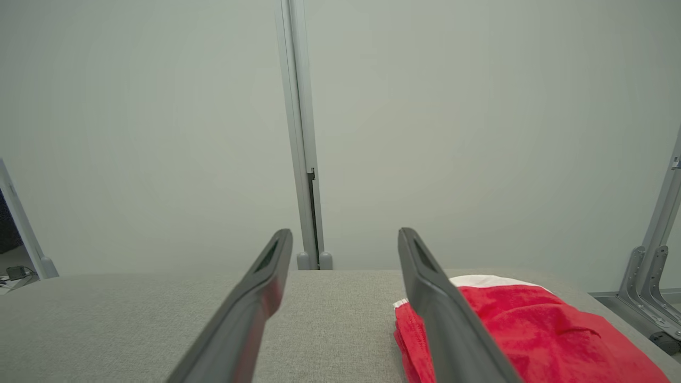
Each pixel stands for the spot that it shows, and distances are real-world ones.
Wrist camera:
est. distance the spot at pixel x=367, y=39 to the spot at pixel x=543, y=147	0.527 m
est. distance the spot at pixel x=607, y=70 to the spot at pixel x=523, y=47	0.216 m
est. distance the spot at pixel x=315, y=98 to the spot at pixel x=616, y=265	0.983 m
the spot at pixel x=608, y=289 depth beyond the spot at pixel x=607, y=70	0.143 m
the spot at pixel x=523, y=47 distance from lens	0.617 m
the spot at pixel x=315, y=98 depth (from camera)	0.695 m
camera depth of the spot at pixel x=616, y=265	0.723 m
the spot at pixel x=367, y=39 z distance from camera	0.651 m
